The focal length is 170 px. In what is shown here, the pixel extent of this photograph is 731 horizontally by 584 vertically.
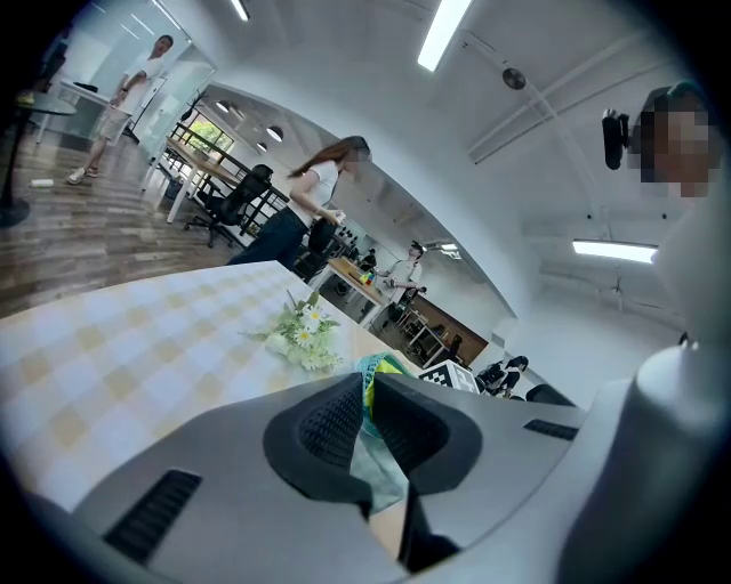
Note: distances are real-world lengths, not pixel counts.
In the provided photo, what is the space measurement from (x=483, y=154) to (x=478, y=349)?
354.7 cm

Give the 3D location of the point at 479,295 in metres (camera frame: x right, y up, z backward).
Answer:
(2.893, -0.120, -3.879)

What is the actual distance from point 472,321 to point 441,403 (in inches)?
172.37

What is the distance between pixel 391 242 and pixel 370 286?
316.3 cm

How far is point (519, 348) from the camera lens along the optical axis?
2349 millimetres

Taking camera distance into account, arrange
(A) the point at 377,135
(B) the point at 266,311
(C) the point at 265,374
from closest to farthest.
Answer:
1. (C) the point at 265,374
2. (B) the point at 266,311
3. (A) the point at 377,135

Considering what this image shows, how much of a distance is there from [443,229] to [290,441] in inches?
112.66

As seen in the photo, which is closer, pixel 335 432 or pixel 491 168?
pixel 335 432

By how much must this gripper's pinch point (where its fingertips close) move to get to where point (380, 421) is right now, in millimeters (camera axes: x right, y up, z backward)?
(3, -29, 16)

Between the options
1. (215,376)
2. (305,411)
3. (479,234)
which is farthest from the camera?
(479,234)

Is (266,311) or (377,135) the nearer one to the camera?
(266,311)

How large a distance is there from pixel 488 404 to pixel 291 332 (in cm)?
27.7

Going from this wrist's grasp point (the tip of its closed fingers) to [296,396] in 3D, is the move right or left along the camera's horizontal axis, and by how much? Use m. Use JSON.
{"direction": "left", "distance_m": 0.040}

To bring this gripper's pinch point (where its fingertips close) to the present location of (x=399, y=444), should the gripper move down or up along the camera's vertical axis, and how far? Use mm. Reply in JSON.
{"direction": "down", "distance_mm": 31}

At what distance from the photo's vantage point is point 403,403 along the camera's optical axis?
0.076m

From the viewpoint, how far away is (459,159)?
2.065 metres

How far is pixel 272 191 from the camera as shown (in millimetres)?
2126

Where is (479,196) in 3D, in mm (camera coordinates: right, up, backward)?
(1809, 1494, -2223)

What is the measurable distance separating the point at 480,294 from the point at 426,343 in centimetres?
185.8

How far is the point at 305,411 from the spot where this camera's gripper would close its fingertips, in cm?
5.9

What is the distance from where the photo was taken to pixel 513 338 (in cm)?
255.7

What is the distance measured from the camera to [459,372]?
240 mm

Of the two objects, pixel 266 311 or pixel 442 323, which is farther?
pixel 442 323

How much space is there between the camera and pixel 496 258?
2.470 metres

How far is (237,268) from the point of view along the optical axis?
15.17 inches

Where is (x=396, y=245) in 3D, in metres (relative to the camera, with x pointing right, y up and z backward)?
(0.980, 1.370, -5.031)

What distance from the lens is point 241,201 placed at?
1.541 meters
